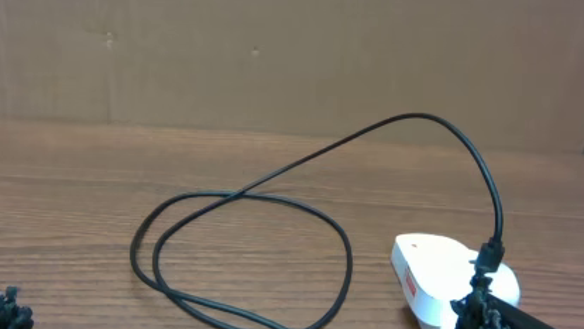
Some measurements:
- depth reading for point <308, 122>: 25 inches
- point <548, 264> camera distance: 18 inches
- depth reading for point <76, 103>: 24 inches
